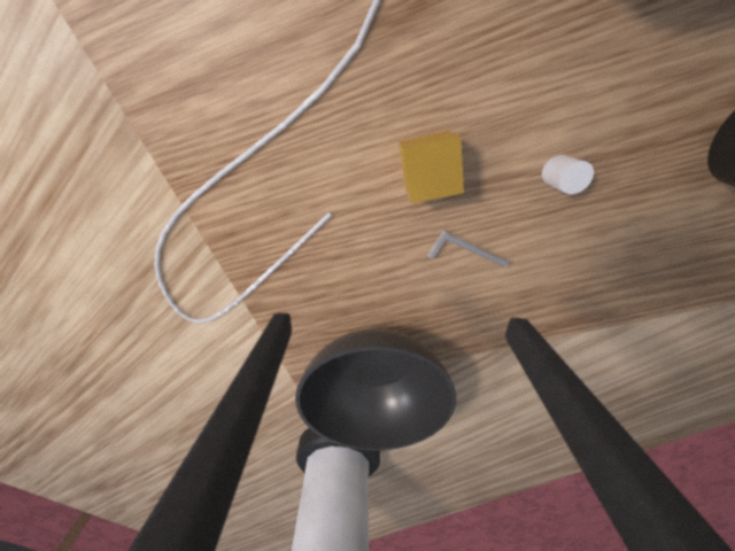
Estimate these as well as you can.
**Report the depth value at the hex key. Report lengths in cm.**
roughly 20.3 centimetres

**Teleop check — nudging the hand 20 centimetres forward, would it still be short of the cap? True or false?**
false

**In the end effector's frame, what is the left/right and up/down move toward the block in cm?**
right by 2.3 centimetres; up by 3.3 centimetres

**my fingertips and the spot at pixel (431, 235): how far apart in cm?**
roughly 12.5 centimetres

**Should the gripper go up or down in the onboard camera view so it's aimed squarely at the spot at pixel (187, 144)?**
up

